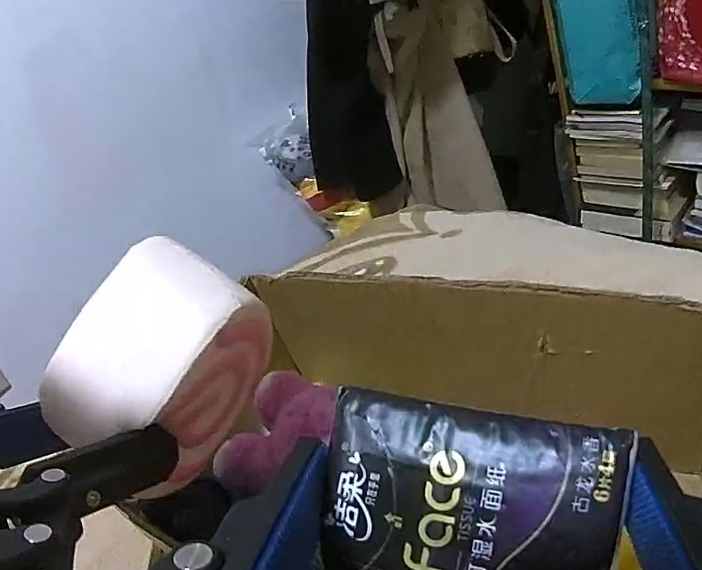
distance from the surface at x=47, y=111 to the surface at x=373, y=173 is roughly 735 mm
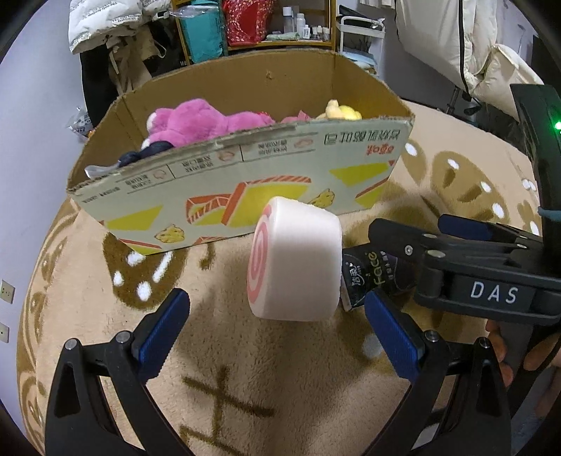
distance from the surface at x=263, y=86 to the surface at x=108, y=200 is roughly 189 mm
